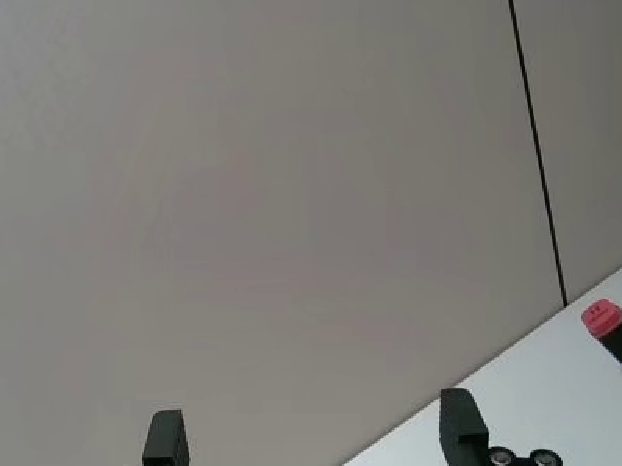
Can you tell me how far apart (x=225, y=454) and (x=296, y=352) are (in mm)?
72

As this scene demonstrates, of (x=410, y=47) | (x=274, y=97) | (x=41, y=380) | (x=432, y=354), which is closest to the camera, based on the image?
(x=41, y=380)

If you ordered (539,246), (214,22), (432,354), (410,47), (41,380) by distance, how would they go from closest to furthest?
(41,380) → (214,22) → (410,47) → (432,354) → (539,246)

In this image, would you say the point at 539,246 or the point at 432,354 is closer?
the point at 432,354

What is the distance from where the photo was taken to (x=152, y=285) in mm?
326

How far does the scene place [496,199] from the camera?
17.87 inches

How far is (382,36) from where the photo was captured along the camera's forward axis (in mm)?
381

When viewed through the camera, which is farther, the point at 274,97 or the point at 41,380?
the point at 274,97

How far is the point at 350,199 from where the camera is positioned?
1.268 ft

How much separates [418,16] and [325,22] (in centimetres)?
7.1

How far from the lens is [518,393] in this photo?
43.1 centimetres

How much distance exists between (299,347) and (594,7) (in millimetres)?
352

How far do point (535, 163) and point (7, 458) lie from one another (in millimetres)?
398

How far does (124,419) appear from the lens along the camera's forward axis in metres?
0.328

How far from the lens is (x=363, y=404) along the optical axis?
0.415 metres

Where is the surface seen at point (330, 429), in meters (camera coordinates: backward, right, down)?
(-0.403, 0.012, 0.127)

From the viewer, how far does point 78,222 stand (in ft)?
0.989

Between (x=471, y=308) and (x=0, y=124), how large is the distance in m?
0.333

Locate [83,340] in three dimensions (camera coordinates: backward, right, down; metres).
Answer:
(-0.311, -0.116, 0.055)

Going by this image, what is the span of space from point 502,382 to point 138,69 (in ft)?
1.063

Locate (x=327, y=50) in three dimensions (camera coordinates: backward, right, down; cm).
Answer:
(-36.2, 1.0, -10.8)

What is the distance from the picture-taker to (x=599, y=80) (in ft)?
1.631

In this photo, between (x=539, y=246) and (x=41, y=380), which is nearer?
(x=41, y=380)
